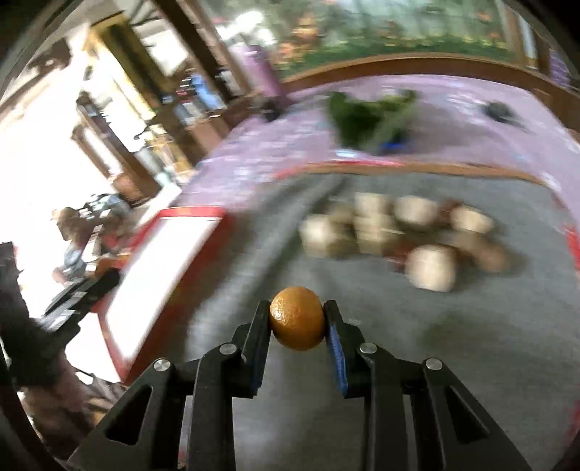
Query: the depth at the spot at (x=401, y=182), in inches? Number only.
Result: 7.9
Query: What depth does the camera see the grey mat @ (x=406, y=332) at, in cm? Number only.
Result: 12.9
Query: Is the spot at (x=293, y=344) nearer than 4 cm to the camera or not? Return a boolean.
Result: false
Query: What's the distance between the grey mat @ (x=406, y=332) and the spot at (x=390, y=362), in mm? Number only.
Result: 76
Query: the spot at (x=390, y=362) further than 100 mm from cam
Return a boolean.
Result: false
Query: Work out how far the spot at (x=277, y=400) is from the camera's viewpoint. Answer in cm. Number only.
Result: 13.2
